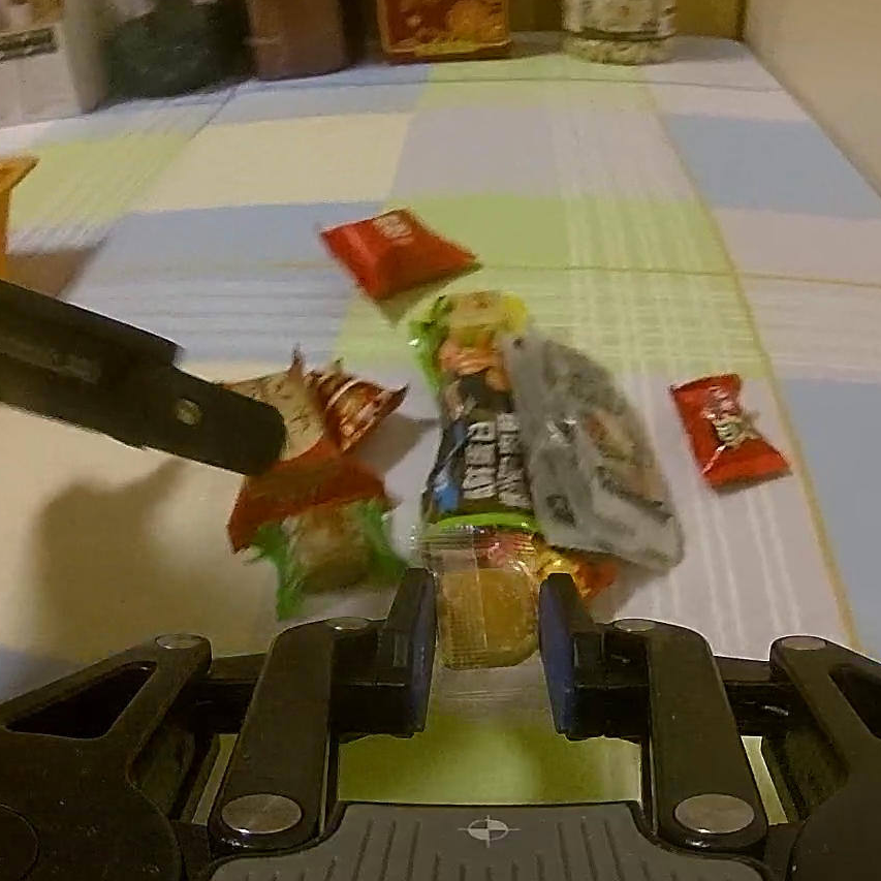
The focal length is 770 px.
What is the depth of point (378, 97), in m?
0.558
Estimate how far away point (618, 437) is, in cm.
23.2
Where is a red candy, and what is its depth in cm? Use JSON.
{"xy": [726, 443], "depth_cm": 24.7}
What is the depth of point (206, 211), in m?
0.425
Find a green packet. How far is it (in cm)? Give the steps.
Position in the image: (336, 546)
Endpoints: (275, 571), (388, 535)
Span in pixels = sqrt((388 - 275)^2 + (571 - 535)^2) = 119 px
True span ≈ 3.6 cm
Distance = focal length * true span / span in pixels = 770 * 3.6 / 119 = 23.3 cm
